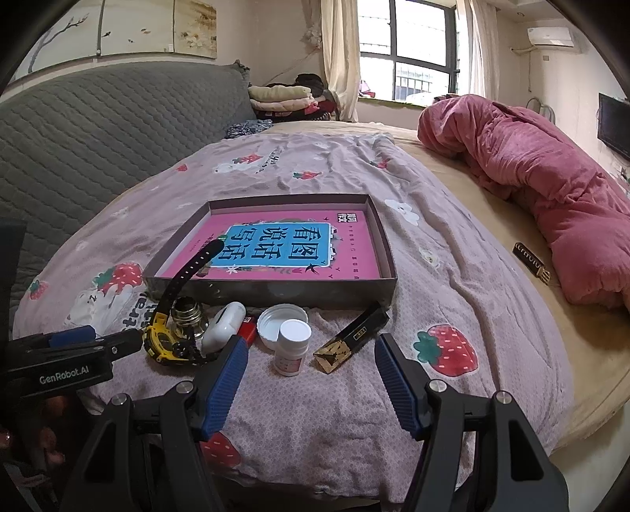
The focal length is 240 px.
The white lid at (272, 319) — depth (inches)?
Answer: Around 9.6 inches
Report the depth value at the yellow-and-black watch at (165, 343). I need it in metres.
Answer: Around 0.206 metres
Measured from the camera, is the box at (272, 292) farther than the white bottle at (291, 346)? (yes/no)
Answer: Yes
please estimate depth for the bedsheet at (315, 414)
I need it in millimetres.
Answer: Around 168 millimetres
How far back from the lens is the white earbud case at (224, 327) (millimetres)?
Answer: Around 208 millimetres
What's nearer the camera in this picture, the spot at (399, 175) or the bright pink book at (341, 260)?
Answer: The bright pink book at (341, 260)
